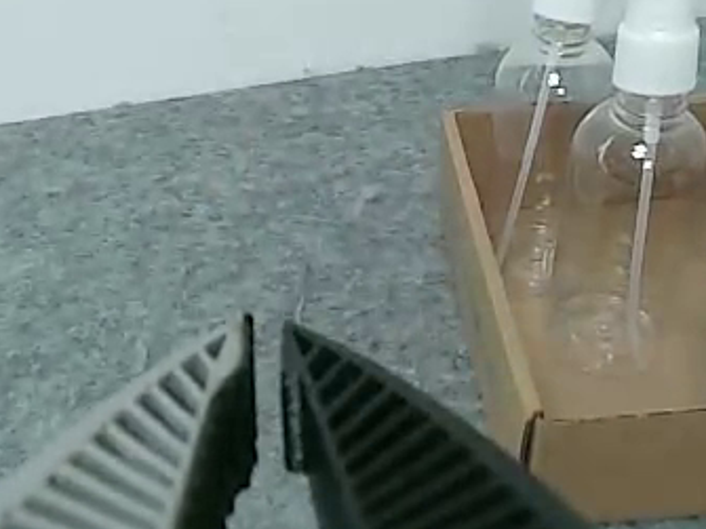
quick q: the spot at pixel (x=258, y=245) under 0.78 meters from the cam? yes
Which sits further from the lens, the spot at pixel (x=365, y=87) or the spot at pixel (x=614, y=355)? the spot at pixel (x=365, y=87)
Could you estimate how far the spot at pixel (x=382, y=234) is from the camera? about 0.366 meters
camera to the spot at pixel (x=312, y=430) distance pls about 0.114 meters
